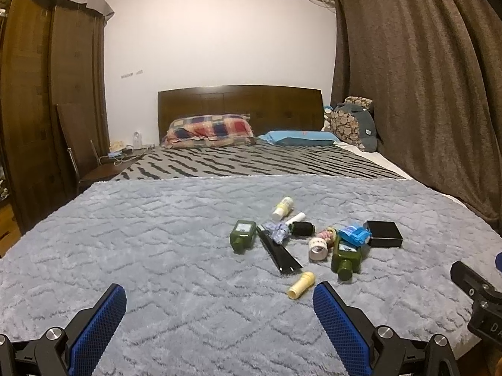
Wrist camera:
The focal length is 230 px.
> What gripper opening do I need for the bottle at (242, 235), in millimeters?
43 millimeters
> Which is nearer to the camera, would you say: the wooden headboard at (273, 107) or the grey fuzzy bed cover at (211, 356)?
The grey fuzzy bed cover
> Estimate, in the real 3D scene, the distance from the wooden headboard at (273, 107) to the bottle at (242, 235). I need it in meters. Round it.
1.75 meters
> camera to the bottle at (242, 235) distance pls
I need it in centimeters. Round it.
41 centimeters
